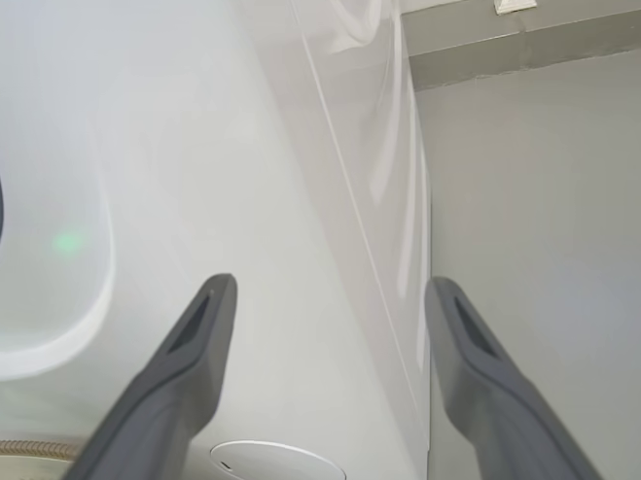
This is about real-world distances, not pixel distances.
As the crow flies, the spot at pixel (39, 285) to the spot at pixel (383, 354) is 19 cm.
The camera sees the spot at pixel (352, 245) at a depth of 21 cm.
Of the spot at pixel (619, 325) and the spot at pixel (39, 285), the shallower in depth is the spot at pixel (39, 285).
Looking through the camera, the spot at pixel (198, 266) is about 20 cm away.
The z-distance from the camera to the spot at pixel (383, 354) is 25 cm.
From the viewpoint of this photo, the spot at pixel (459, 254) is 55 cm away.
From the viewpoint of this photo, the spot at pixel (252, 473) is 37 cm away.
